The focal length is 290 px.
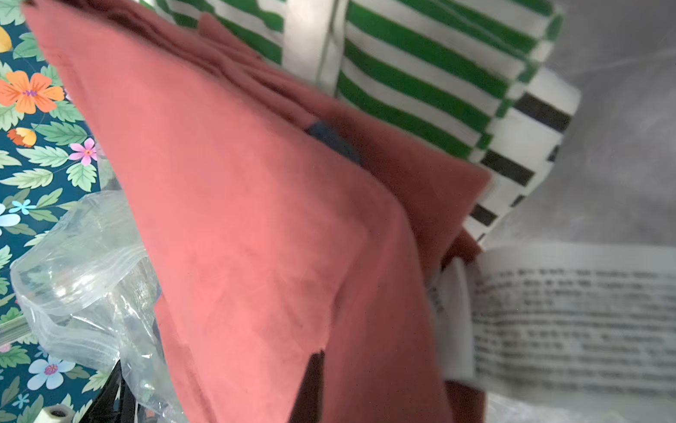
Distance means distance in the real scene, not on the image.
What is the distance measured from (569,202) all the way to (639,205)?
0.66 inches

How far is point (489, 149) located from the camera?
0.287ft

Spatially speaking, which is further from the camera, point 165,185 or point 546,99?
point 165,185

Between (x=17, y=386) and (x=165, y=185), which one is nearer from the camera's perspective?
(x=165, y=185)

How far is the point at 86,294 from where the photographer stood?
0.312 m

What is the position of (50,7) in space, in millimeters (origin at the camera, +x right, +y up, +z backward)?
(-90, 59, -83)

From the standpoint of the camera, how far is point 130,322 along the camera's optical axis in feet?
1.132

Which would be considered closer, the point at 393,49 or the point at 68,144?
the point at 393,49

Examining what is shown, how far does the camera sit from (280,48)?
0.090m

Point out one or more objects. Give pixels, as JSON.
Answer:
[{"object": "white printed label", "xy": [588, 318]}]

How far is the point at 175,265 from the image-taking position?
14.7cm

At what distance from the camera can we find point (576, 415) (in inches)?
5.00

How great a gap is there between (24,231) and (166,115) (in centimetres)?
76.7

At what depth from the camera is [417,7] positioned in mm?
72

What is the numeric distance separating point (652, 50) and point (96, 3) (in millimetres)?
165

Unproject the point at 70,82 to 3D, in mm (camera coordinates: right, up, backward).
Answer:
(-106, 48, -106)

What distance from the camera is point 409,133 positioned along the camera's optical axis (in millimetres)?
89

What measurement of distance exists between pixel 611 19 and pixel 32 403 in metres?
1.071
